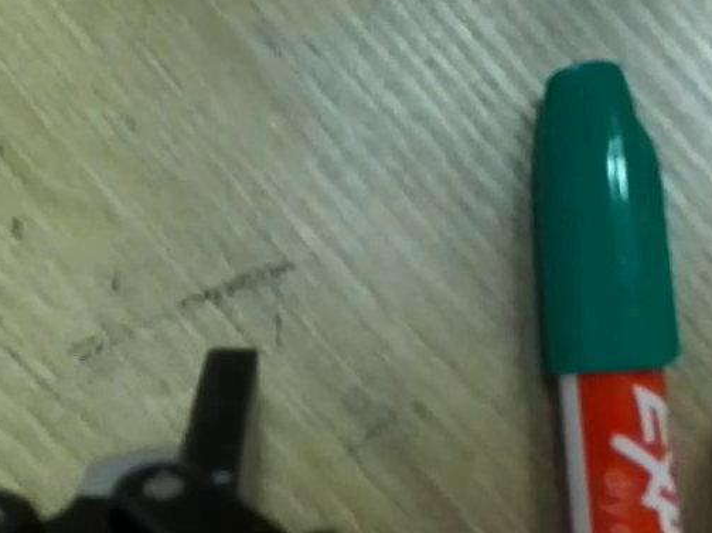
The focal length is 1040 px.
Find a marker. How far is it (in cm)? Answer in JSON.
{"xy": [598, 180], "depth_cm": 16.5}
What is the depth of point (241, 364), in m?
0.149
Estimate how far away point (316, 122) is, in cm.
18.4
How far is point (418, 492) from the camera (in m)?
0.177
